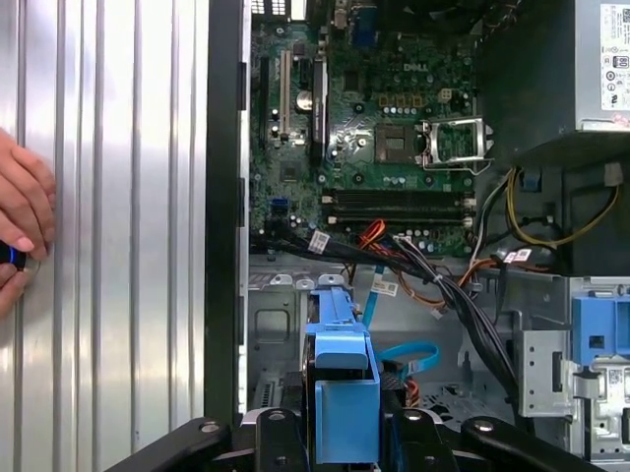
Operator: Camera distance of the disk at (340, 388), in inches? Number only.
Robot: 5.0
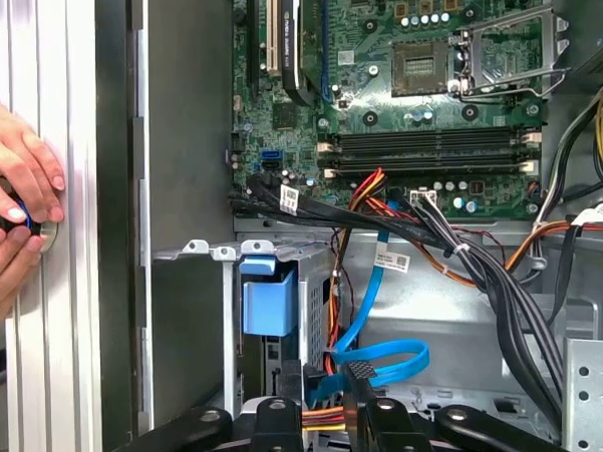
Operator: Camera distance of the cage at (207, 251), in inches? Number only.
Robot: 8.0
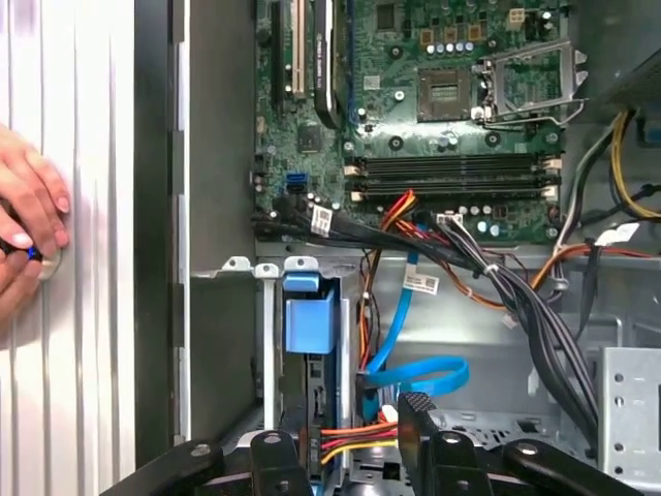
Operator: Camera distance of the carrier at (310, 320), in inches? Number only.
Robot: 8.0
